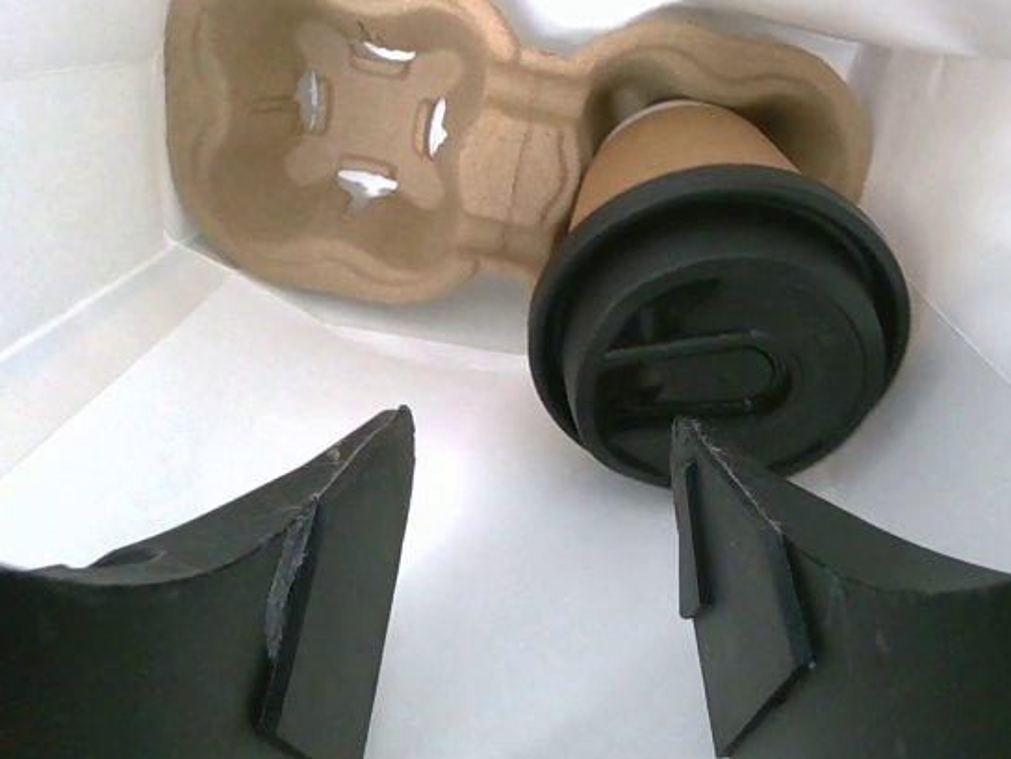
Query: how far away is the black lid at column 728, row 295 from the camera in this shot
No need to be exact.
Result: 15 centimetres
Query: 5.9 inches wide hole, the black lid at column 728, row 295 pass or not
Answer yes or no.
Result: yes
